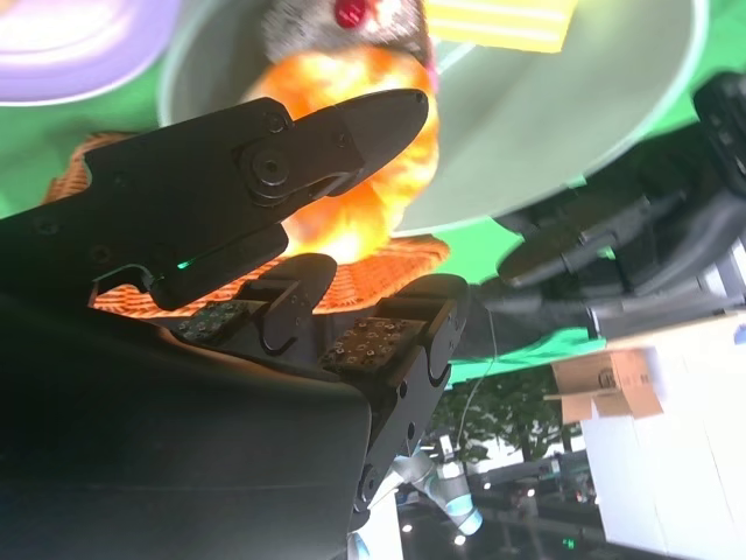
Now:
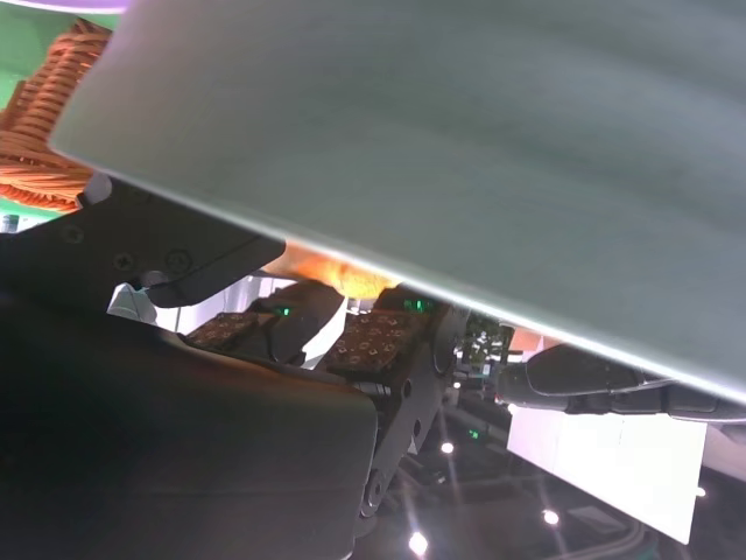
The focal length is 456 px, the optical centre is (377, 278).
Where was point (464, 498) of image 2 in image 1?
out of view
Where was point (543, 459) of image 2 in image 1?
[650, 539]
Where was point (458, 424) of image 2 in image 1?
[550, 536]
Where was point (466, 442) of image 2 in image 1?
[564, 555]
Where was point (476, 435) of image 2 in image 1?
[571, 544]
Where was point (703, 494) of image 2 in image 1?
out of view
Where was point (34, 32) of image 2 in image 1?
[59, 158]
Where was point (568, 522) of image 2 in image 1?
out of view
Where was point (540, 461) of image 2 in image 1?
[648, 543]
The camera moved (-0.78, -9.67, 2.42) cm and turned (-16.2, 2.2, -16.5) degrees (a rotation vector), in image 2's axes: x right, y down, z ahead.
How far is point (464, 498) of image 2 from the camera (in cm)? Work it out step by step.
Match in image 1: out of view, so can't triangulate
Estimated depth ≈ 475.8 cm
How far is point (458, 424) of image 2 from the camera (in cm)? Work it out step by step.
Match in image 1: (550, 536)
Lens distortion: small
With the camera's turn undone = (550, 536) rotated by (16.2, -2.2, 16.5) degrees = (459, 415)
Shift in y = 415 − 424 = -9 px, too small to triangulate
Estimated depth ≈ 579.8 cm
